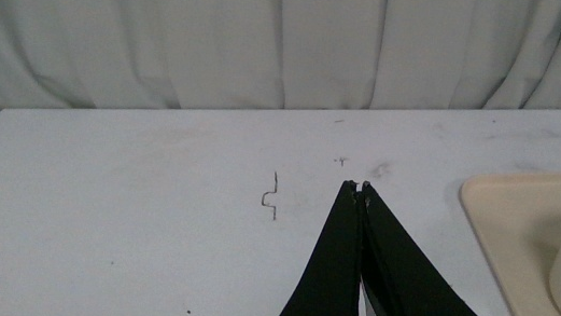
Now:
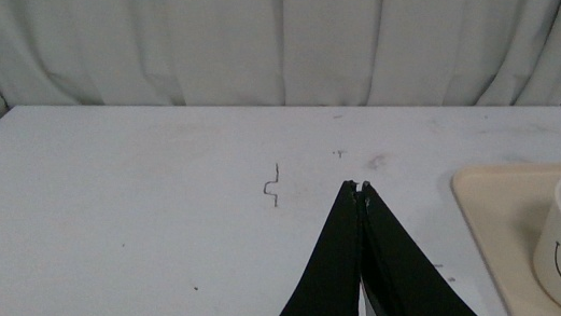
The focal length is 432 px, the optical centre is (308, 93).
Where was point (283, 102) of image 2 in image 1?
[283, 106]
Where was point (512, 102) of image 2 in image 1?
[521, 106]
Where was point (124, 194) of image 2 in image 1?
[114, 206]
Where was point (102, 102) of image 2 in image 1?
[93, 106]
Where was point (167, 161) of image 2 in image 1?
[160, 169]
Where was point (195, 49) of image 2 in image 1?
[189, 50]
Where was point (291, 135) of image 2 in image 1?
[290, 141]
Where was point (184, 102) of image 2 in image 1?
[179, 106]
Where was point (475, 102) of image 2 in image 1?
[483, 106]
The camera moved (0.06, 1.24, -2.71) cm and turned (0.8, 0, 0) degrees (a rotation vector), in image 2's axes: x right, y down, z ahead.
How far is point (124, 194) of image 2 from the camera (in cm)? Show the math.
Same point in image 1: (114, 206)
Lens distortion: small
Corrected for the turn = (114, 206) rotated by (-0.8, 0, 0) degrees = (113, 212)
Shift in y = 212 − 194 = 18 px
Pixels from centre = 212 − 93 = 119 px
Depth = (focal length × move down − pixels from centre × move ahead) ÷ shift = (432 × 1.24 − 119 × (-2.71)) ÷ 18 = (535.68 − (-322.49)) ÷ 18 = 858.17 ÷ 18 = 47.7 cm
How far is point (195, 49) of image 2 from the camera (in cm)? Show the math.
Same point in image 1: (189, 50)
Lens distortion: small
Corrected for the turn = (189, 50) rotated by (-0.8, 0, 0) degrees = (189, 56)
Shift in y = 56 − 49 = 7 px, too small to triangulate
Depth ≈ 55.9 cm
